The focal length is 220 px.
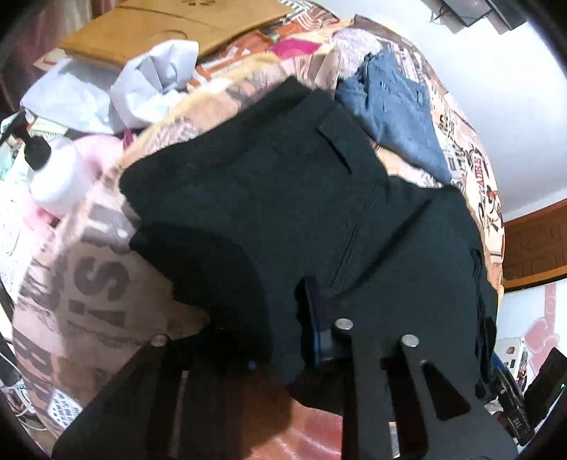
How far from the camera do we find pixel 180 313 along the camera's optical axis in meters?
0.091

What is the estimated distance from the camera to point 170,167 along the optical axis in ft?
0.291

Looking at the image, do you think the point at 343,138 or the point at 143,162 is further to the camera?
the point at 343,138

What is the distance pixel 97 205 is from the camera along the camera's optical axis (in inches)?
2.82

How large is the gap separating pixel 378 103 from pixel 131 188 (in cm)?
33.8

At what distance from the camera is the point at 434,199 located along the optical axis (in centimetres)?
18.0

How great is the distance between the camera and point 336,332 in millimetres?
75

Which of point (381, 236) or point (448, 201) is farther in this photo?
point (448, 201)

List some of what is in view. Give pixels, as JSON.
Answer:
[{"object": "white pump bottle", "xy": [60, 177]}]

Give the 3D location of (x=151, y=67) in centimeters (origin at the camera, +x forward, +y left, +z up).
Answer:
(15.6, 14.6, 17.7)

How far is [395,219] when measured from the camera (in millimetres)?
159

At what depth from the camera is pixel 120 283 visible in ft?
0.251

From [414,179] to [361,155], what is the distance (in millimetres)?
156

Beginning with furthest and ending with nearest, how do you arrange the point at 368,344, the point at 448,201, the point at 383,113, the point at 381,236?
1. the point at 383,113
2. the point at 448,201
3. the point at 381,236
4. the point at 368,344

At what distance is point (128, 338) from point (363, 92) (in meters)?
0.363

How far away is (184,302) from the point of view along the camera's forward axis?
91 mm

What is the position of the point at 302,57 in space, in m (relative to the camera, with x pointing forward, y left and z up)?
(0.185, -0.019, 0.187)

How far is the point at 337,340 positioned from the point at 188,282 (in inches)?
2.65
